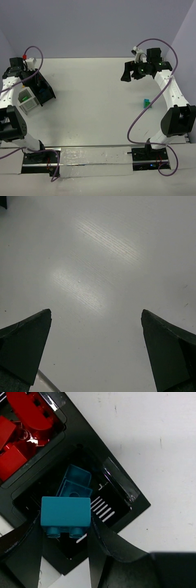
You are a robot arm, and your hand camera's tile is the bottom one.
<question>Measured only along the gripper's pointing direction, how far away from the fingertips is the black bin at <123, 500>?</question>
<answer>0.024 m.</answer>
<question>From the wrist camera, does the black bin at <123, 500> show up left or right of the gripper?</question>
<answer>Right.</answer>
